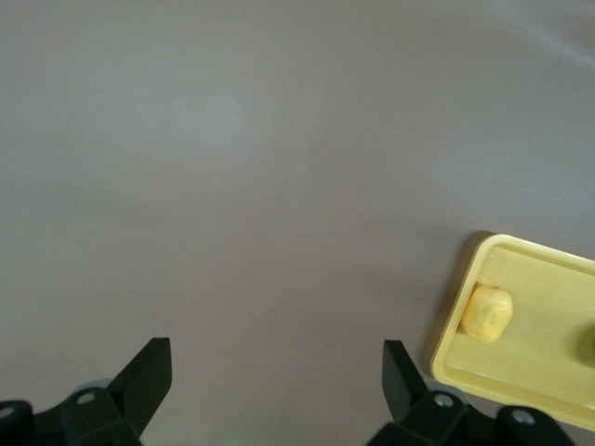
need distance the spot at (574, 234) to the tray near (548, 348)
18.5 cm
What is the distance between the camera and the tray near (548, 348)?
56.6 cm
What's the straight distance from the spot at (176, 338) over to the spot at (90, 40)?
51.4 cm
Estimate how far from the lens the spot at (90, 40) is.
57.3 cm
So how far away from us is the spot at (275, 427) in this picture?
64.0 cm
